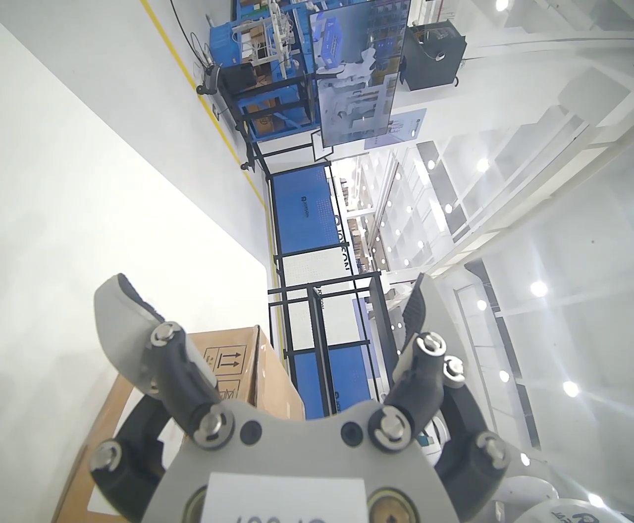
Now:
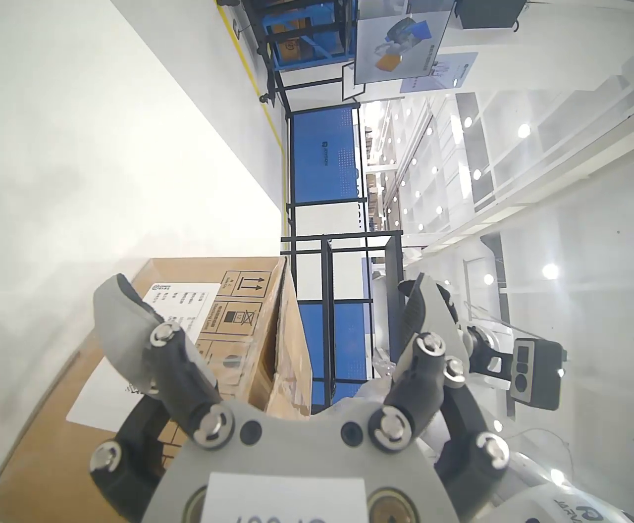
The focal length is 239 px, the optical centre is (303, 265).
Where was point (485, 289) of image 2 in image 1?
[481, 315]
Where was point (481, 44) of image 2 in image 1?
[428, 101]
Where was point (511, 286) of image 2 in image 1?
[505, 308]
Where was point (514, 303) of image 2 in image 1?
[512, 325]
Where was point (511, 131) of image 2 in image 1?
[471, 168]
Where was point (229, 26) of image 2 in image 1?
[209, 111]
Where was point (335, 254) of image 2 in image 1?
[324, 300]
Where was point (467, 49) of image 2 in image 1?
[417, 107]
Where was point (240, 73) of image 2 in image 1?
[222, 148]
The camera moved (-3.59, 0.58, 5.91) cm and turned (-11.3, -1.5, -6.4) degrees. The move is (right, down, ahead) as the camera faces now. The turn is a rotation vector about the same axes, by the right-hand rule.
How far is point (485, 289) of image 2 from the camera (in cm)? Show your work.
Match in image 1: (481, 315)
Lens distortion: too large to triangulate
Depth by eye ≈ 456.9 cm
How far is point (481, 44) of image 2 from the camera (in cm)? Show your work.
Match in image 1: (428, 101)
Lens distortion: too large to triangulate
Depth by eye ≈ 250.8 cm
